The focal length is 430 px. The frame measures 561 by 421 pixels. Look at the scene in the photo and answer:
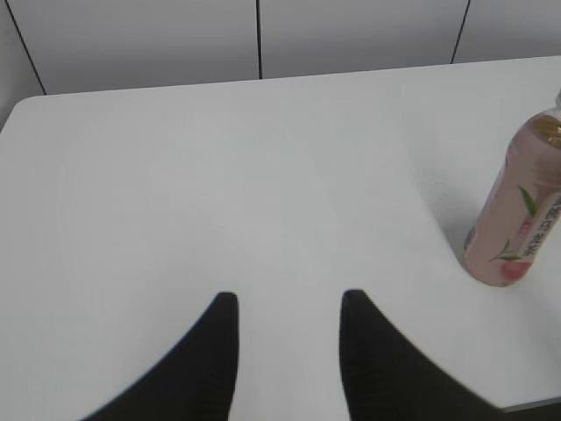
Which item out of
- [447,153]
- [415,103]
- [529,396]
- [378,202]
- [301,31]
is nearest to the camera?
[529,396]

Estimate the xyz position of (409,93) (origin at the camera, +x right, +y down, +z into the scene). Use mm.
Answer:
(205, -163, 686)

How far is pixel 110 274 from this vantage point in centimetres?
43.7

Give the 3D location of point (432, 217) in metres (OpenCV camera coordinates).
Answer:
(0.173, 0.024, 0.492)

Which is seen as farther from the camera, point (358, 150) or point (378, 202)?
point (358, 150)

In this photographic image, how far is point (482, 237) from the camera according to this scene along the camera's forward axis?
407mm

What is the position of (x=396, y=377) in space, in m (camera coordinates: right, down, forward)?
(0.021, 0.032, 0.077)

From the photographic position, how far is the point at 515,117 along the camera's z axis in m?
0.64

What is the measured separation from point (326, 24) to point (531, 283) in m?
0.53

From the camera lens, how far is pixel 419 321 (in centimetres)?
39.8

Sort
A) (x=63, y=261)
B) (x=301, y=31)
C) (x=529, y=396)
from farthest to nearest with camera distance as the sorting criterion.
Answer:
(x=301, y=31), (x=63, y=261), (x=529, y=396)

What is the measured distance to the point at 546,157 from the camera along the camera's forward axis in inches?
12.66

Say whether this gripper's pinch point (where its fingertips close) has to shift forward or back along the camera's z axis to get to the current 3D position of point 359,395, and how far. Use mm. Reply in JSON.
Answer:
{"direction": "back", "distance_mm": 22}

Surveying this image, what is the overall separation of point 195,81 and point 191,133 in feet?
0.73

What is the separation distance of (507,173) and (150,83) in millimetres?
632

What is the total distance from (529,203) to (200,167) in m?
0.37

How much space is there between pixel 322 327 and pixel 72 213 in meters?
0.31

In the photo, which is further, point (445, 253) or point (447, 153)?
point (447, 153)

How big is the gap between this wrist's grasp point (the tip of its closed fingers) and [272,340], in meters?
0.28

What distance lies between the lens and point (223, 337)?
0.09 meters

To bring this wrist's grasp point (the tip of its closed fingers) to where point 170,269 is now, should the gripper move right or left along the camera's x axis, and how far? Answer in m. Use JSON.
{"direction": "left", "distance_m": 0.115}

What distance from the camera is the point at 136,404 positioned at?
0.07 m

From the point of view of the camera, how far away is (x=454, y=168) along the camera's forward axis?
553 millimetres

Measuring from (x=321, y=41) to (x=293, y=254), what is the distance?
1.520 feet

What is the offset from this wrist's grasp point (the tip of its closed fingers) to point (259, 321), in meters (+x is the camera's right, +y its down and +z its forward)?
(-0.022, 0.080, 0.278)

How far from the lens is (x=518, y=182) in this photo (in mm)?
349
